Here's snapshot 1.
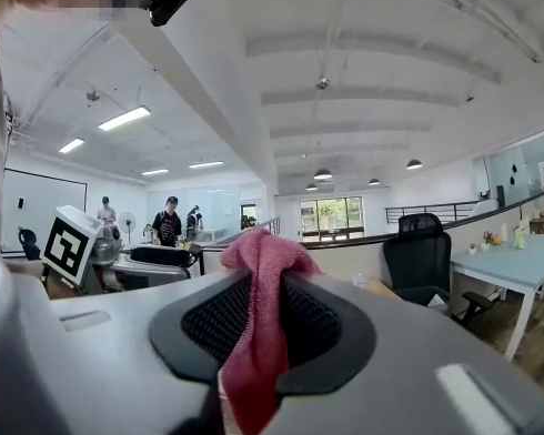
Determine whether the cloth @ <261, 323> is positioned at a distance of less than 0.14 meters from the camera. yep
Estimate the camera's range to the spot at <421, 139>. 4.49 meters
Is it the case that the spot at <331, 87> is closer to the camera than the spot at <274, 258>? nope
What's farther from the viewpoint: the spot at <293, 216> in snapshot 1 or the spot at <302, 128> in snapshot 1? the spot at <293, 216> in snapshot 1
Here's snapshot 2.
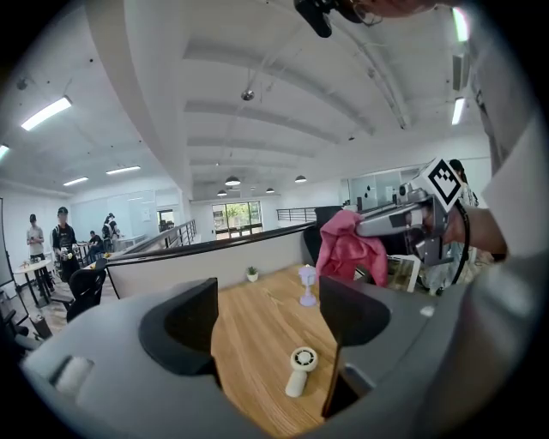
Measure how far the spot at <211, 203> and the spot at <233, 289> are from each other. 6.42 meters
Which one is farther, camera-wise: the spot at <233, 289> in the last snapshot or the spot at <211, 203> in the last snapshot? the spot at <211, 203> in the last snapshot
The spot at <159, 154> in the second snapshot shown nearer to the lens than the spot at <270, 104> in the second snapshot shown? yep
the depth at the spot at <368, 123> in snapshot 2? 3.08 meters
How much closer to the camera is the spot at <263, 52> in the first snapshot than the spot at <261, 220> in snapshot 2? 4.82 meters
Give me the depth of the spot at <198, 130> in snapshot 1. 3.86 meters
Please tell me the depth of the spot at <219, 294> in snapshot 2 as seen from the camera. 0.63 meters
